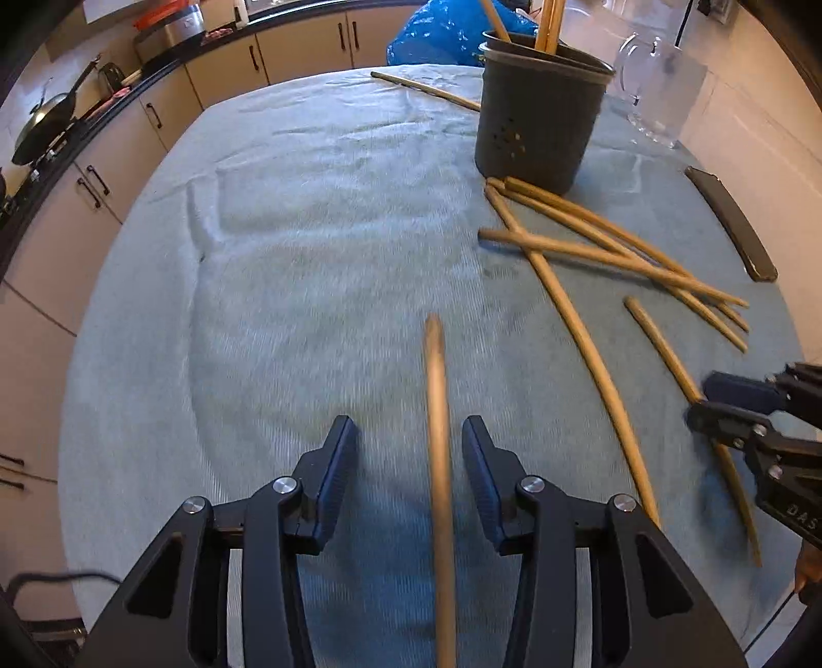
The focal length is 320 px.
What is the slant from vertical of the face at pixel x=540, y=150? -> Roughly 2°.
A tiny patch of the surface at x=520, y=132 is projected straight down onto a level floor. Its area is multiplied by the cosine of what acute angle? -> Roughly 89°.
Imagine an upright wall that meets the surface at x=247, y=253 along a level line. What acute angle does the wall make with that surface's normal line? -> Roughly 0°.
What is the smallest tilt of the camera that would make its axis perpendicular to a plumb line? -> Roughly 65°.
